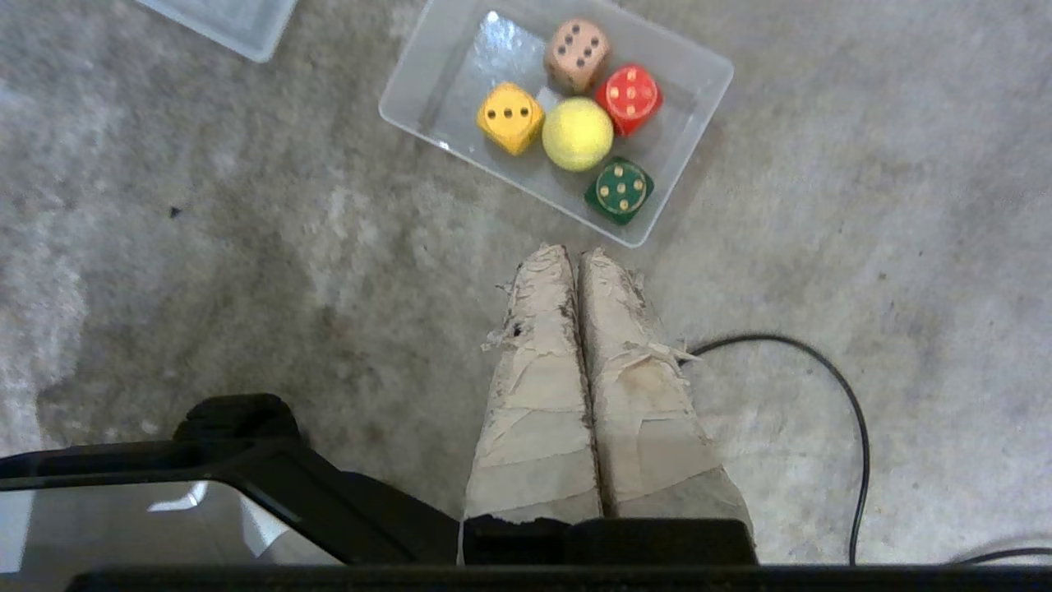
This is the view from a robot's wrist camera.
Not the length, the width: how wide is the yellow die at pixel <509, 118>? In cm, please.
About 6 centimeters
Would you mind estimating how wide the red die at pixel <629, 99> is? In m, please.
About 0.05 meters
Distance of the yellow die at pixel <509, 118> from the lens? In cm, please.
About 48 centimeters
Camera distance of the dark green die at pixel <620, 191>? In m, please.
About 0.47 meters
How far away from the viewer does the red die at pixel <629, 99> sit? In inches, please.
About 18 inches
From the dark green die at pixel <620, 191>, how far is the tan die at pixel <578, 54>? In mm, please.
About 128 millimeters
